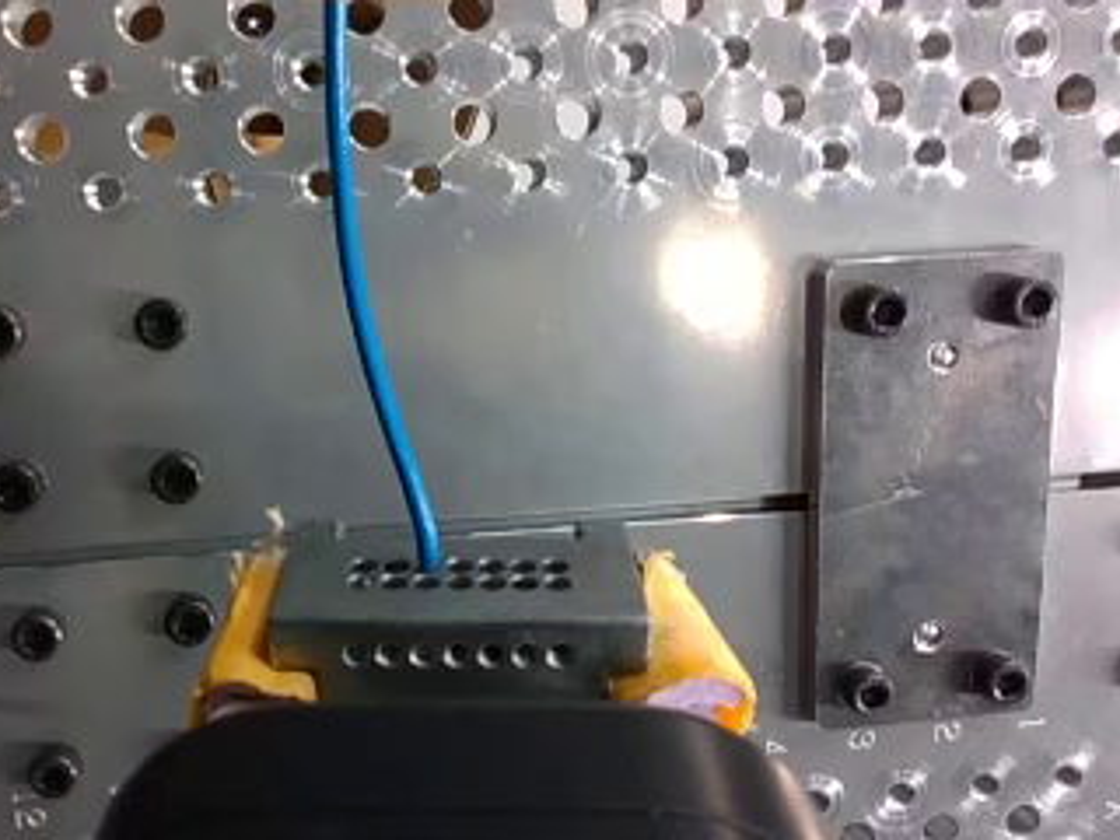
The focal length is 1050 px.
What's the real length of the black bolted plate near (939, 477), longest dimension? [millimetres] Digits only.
99
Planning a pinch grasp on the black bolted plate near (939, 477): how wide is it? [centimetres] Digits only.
5
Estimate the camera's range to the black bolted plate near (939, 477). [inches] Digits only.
9
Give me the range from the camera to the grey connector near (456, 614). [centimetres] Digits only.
11
